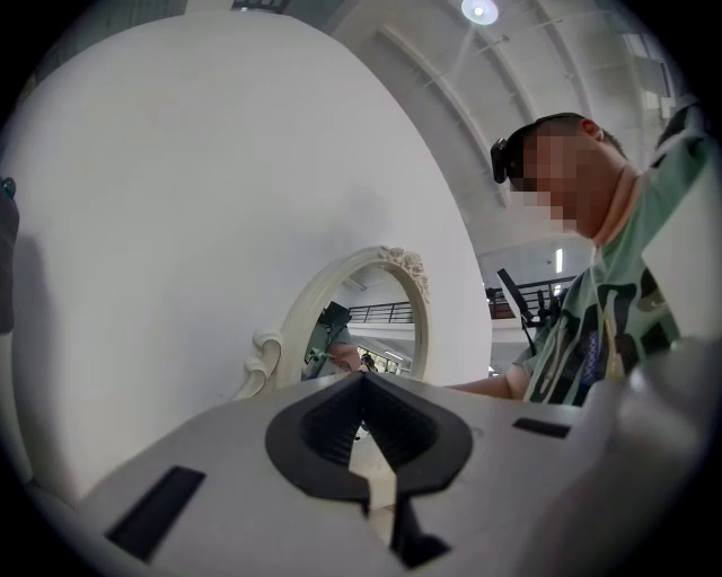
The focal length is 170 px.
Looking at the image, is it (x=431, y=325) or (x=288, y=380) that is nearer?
(x=288, y=380)

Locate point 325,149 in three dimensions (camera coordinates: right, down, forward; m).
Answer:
(-0.123, -0.480, 0.482)

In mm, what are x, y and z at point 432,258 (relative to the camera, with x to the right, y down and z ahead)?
(363, -154, 825)

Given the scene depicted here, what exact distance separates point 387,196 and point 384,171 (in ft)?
0.49

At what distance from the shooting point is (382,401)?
0.283 feet

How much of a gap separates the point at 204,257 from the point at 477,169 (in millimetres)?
6109

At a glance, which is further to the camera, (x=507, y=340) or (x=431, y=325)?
(x=507, y=340)

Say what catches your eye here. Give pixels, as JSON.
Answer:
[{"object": "mirror", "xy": [372, 328]}]

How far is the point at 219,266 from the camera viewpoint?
0.899ft

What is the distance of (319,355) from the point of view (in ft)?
1.26

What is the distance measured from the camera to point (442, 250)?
94.1 centimetres

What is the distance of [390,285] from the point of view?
59.3 cm

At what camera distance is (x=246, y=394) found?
0.25 meters

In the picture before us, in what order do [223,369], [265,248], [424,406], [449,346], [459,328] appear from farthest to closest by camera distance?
1. [459,328]
2. [449,346]
3. [265,248]
4. [223,369]
5. [424,406]

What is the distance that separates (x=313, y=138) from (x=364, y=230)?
378 millimetres

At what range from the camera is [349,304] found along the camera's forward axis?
461mm

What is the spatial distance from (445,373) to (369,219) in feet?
2.52

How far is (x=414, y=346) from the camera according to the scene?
63.7cm
